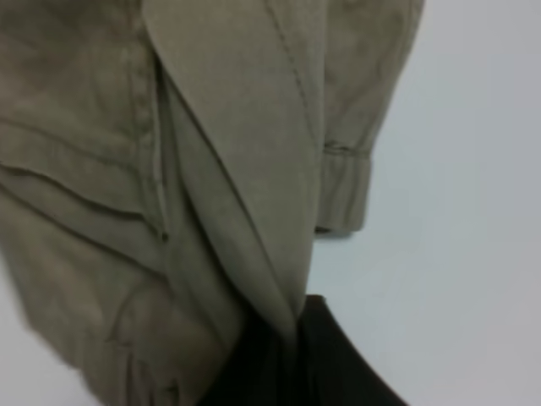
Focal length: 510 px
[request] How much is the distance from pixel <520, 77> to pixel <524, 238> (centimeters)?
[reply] around 11.2 cm
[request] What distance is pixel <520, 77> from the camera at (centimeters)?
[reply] around 32.9 cm
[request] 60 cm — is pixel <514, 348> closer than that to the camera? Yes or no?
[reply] yes
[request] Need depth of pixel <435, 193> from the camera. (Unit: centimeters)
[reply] around 33.0 cm
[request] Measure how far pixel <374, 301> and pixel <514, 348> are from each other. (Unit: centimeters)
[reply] around 13.4 cm
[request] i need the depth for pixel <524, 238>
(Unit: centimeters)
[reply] around 36.4 cm
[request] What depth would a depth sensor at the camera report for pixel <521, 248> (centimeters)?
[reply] around 36.5 cm
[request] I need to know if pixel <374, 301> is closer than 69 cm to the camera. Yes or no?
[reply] yes
